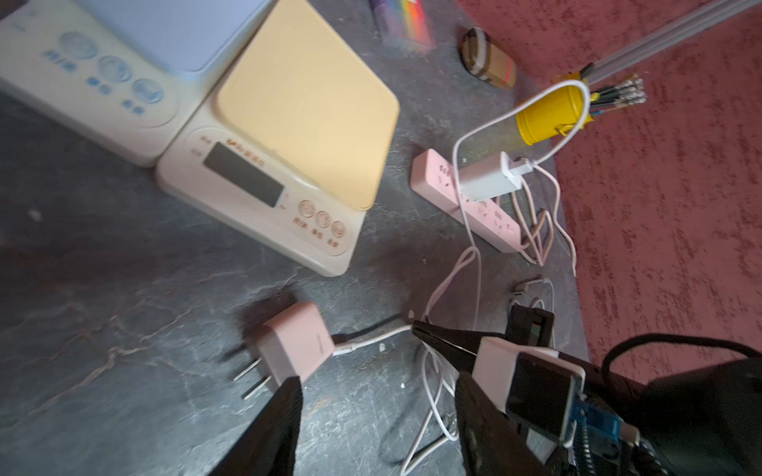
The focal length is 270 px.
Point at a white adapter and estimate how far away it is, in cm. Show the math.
Pixel: (490, 177)
Endpoints: (489, 156), (502, 194)
Span in pixels = √((502 - 489)² + (194 - 156)²) = 40 px
True span ≈ 4.5 cm
Depth = focal length · true span / span in pixels = 270 · 4.5 / 40 = 30.4 cm
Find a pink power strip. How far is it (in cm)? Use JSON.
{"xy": [490, 222], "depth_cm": 36.6}
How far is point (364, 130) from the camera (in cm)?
23.1
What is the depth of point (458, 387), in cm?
9.1
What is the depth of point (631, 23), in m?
0.585
